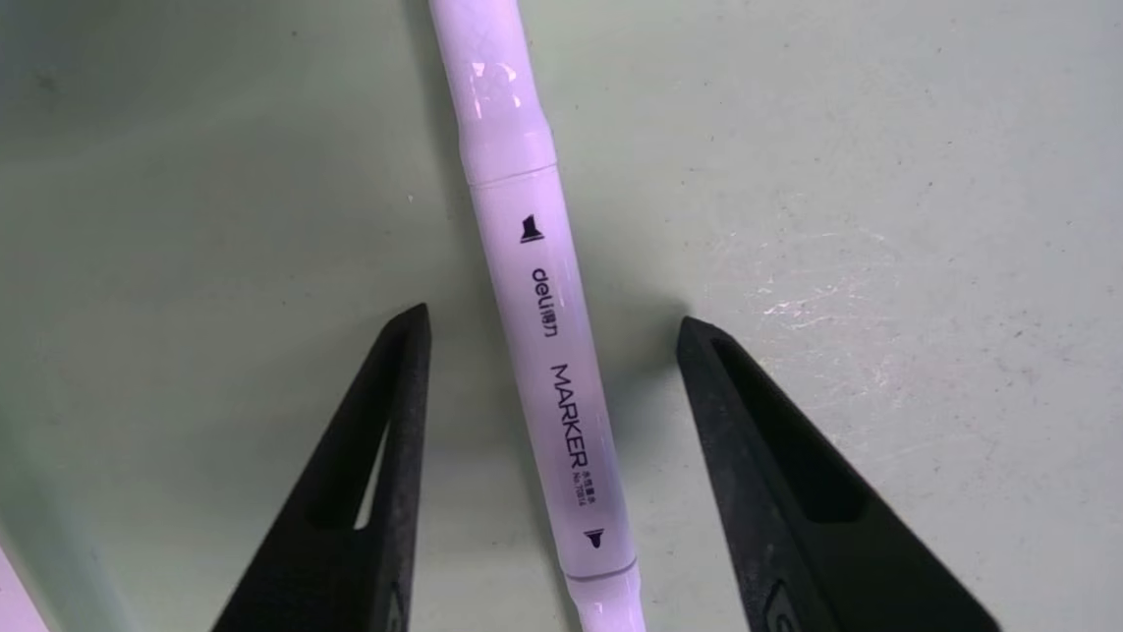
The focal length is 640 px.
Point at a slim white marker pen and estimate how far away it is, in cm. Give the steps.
Position in the image: (551, 392)
Opposite edges: (510, 352), (592, 335)
Size in pixels = √((592 - 510)² + (352 - 335)²) = 84 px
Physical size ≈ 1.5 cm
Distance = focal length · physical size / size in pixels = 640 · 1.5 / 84 = 11.4 cm
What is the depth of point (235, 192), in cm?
11.7
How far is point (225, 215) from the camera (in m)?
0.12
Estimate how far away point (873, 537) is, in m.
0.08
